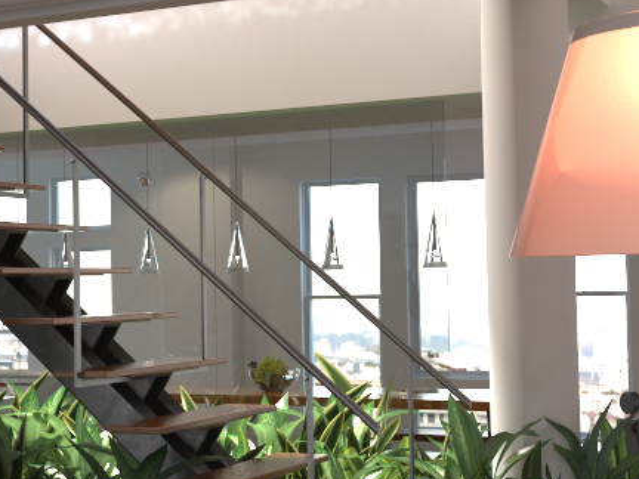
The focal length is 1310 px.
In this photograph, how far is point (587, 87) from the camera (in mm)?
1291

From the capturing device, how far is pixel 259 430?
17.8 ft

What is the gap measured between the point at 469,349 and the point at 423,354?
16.0 ft

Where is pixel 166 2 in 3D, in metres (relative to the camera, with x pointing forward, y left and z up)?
(3.79, 0.45, 0.69)

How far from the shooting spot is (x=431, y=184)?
5965 millimetres

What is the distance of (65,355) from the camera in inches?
174

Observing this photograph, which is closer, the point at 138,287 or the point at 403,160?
the point at 403,160

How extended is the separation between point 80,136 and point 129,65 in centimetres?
53

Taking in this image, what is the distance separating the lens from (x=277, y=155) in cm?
630

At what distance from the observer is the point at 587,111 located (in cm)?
128

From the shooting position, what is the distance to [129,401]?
431 centimetres

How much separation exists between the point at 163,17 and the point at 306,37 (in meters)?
0.80

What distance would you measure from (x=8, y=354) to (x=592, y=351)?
16.7ft

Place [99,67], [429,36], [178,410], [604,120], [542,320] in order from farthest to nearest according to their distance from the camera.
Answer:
[99,67]
[429,36]
[542,320]
[178,410]
[604,120]

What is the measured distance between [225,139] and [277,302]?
844 mm

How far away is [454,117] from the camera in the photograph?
6.60 metres

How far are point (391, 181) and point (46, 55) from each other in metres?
1.98

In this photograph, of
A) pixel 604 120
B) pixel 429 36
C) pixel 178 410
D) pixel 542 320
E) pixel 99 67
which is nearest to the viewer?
pixel 604 120

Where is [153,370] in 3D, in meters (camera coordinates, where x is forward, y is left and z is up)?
(4.28, 0.54, -0.43)

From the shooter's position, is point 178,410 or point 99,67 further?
point 99,67

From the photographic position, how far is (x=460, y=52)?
5.76 meters

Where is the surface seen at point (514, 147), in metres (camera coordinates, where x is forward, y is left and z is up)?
(4.80, -0.71, 0.34)

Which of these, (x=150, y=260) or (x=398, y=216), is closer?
(x=398, y=216)
